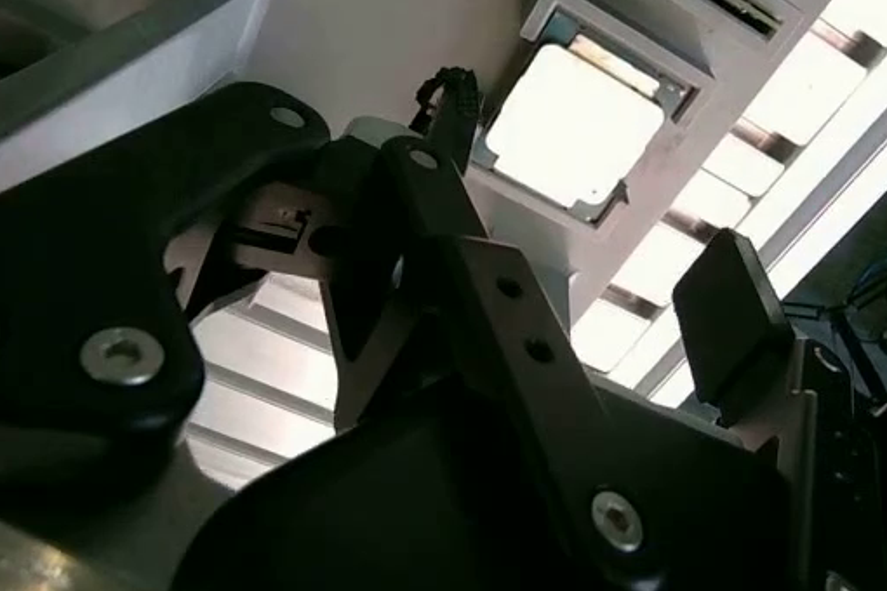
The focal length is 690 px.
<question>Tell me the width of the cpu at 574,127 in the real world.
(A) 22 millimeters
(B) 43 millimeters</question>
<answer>(B)</answer>
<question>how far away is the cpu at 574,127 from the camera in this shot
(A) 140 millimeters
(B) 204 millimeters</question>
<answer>(B)</answer>
